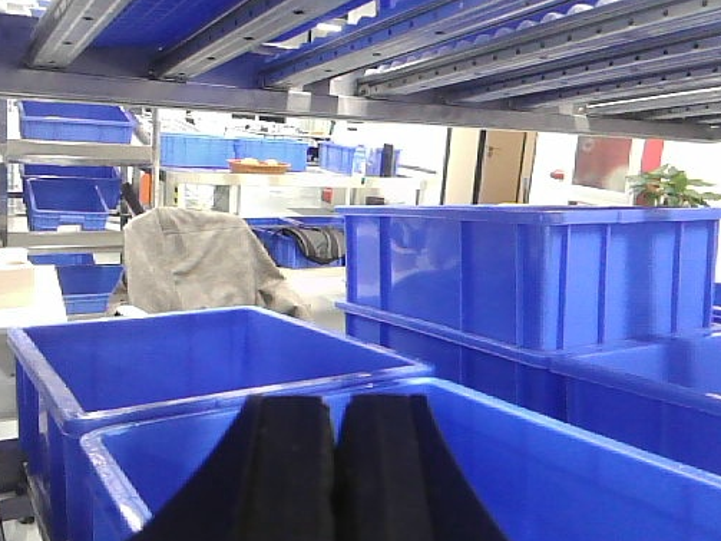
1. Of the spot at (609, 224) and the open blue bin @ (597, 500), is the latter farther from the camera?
no
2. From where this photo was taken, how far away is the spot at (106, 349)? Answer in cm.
90.1
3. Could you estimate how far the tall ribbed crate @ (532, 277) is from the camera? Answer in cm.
78.6
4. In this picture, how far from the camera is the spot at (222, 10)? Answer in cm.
67.1
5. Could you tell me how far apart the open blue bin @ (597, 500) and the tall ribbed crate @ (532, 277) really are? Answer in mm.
334
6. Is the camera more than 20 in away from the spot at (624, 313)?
yes
